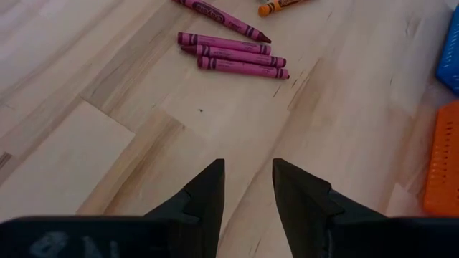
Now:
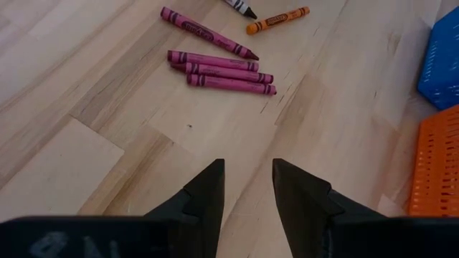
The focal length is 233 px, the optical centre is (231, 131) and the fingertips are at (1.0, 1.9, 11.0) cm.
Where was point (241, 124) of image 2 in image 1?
[252, 109]
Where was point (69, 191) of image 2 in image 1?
[81, 174]
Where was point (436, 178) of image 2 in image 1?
[453, 167]
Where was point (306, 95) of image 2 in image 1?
[320, 80]
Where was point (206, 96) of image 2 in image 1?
[217, 79]
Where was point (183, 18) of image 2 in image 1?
out of view
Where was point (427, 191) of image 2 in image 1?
[443, 181]
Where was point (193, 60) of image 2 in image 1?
[204, 42]
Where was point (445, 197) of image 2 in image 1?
out of view
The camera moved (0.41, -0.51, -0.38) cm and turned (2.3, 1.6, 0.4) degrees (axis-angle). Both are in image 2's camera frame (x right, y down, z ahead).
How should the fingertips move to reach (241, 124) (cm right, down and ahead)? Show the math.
In image 1: (252, 109)
Lens distortion: small
Without the rotation = (252, 109) rotated by (-2.3, -1.6, -0.4) degrees = (245, 118)
Shift in y = 118 - 124 = -6 px, too small to triangulate
Depth by eye ≈ 20.2 cm
Right of the camera = (x - centre x) × depth / focal length = (241 - 231) × 20.2 / 233 = 0.9 cm
Down from the camera = (y - centre y) × depth / focal length = (124 - 131) × 20.2 / 233 = -0.6 cm
Offset = (right, down, depth) - fingertips = (0.9, -0.6, 20.2) - (1.0, 1.9, 11.0) = (-0.1, -2.5, 9.2) cm
Would closing now pinch that exact spot? no
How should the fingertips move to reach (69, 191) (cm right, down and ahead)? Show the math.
In image 1: (81, 174)
Lens distortion: small
Without the rotation = (81, 174) rotated by (-2.3, -1.6, -0.4) degrees = (71, 186)
Shift in y = 186 - 191 = -5 px, too small to triangulate
Depth by eye ≈ 15.0 cm
Right of the camera = (x - centre x) × depth / focal length = (69 - 231) × 15.0 / 233 = -10.4 cm
Down from the camera = (y - centre y) × depth / focal length = (191 - 131) × 15.0 / 233 = 3.9 cm
Offset = (right, down, depth) - fingertips = (-10.4, 3.9, 15.0) - (1.0, 1.9, 11.0) = (-11.4, 2.0, 4.0) cm
Would closing now pinch that exact spot? no
